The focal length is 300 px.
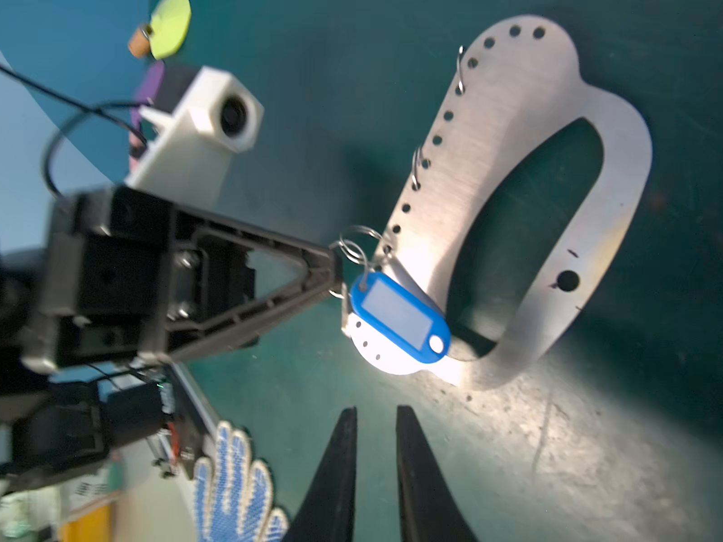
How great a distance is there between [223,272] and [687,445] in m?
0.187

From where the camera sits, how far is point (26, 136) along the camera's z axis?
0.464 m

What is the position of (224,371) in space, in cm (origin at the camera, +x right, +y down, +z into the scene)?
(-14.2, 9.6, 33.1)

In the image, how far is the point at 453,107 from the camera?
0.141 meters

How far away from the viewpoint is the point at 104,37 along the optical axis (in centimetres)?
46.5

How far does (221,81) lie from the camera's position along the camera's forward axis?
13.5 centimetres

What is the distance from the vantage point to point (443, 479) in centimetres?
6.9

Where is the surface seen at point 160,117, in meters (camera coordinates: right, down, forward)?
(-0.092, -0.066, 0.138)

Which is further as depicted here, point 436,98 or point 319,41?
point 319,41

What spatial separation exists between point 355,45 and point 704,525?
26.0 centimetres

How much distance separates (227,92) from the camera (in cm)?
13.6

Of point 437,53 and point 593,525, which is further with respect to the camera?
point 437,53

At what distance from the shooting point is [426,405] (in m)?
0.169

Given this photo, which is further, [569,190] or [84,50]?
[84,50]

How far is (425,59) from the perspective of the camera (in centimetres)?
15.6

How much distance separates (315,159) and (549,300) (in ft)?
0.561

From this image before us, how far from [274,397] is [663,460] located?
24.3 cm

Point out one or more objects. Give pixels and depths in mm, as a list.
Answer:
- blue-and-white tag [399, 316]: 143 mm
